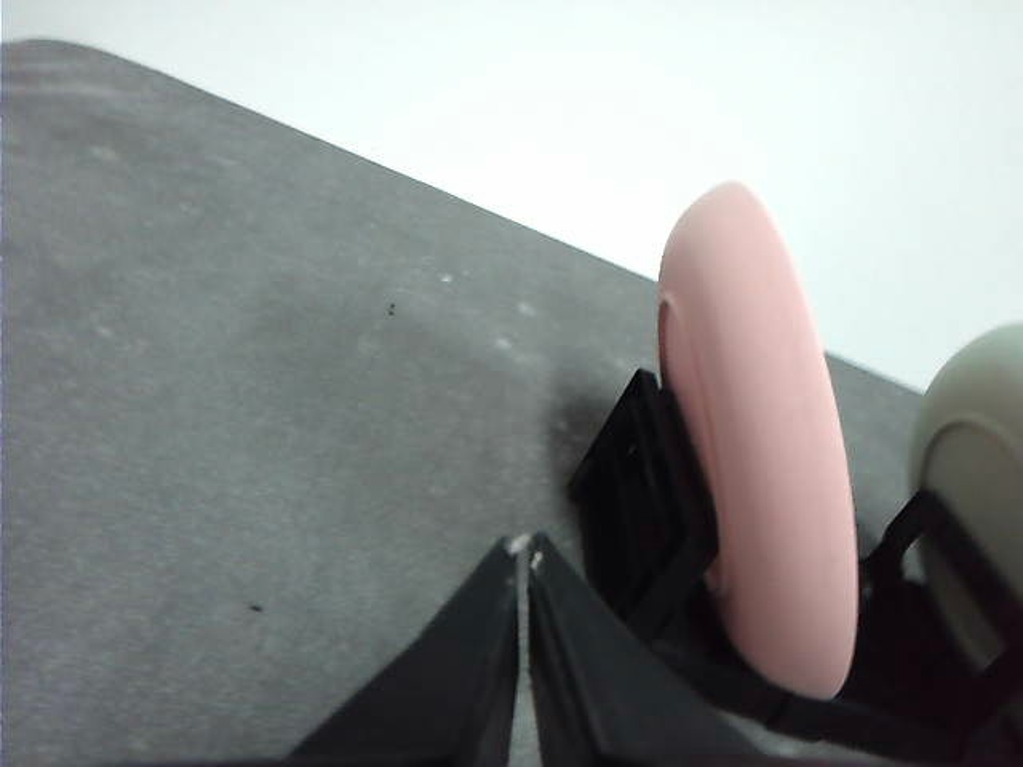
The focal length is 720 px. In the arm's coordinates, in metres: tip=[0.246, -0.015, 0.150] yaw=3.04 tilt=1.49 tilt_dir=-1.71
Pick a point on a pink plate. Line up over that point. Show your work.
Pink plate: pixel (744, 368)
Where the gripper would land: below the image
Offset right in the image ≈ 0.063 m
Offset up in the image ≈ 0.099 m
Image right, in the arm's axes = (cos(yaw), sin(yaw)) = (cos(3.04), sin(3.04)) = (-0.995, 0.101)
Image up, in the arm's axes = (-sin(yaw), cos(yaw)) = (-0.101, -0.995)
Move = offset right × image right + offset up × image up = 0.063 × (-0.995, 0.101) + 0.099 × (-0.101, -0.995) = (-0.073, -0.092) m
Goal = tip + move = (0.246, -0.015) + (-0.073, -0.092) = (0.173, -0.107) m
Length of the move = √((-0.073)² + (-0.092)²) = 0.117 m
Already lined up (within 0.02 m)? 0.117 ≥ 0.02, so no
